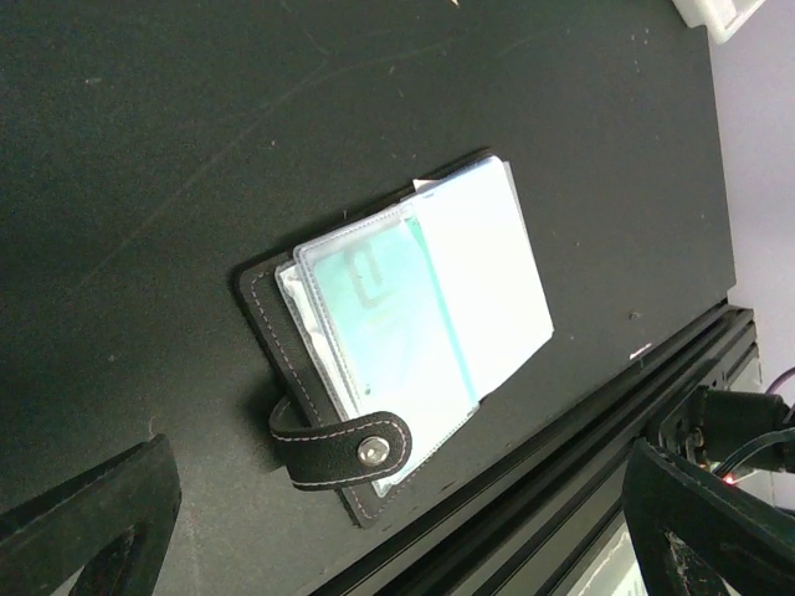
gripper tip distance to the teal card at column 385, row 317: 87 mm
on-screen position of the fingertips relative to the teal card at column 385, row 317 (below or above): below
